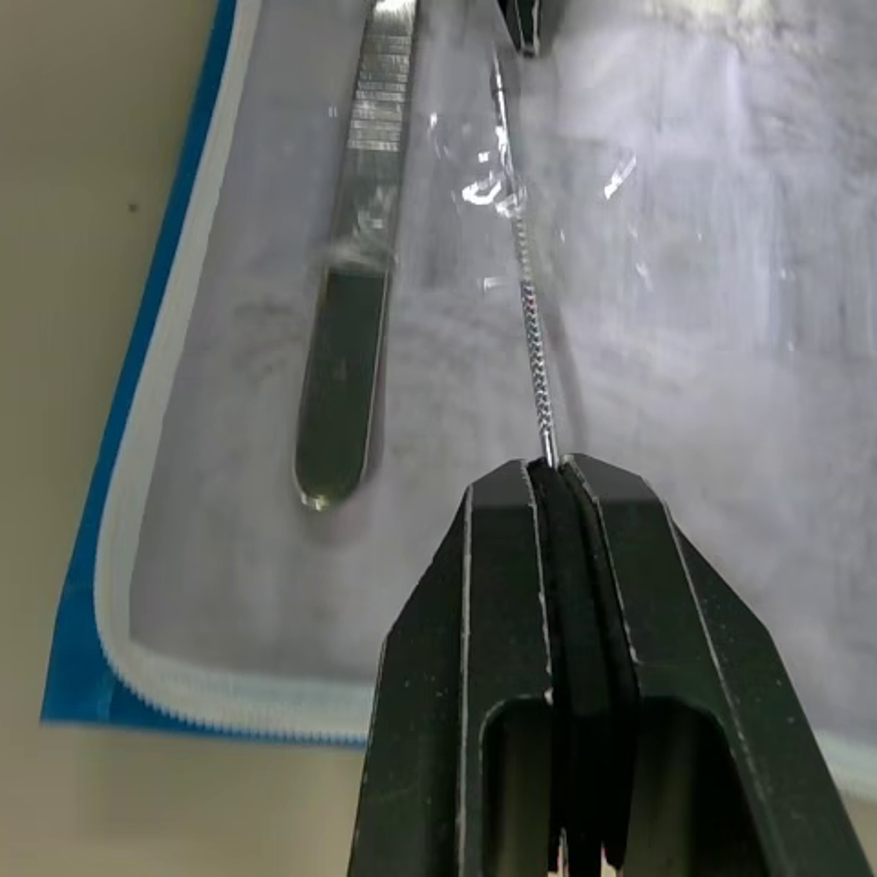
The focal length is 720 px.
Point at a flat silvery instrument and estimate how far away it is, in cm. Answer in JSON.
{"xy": [351, 349], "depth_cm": 11.3}
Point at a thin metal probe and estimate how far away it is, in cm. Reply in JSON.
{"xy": [527, 293], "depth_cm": 11.7}
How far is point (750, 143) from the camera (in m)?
0.12
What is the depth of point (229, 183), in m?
0.11
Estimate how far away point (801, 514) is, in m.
0.12
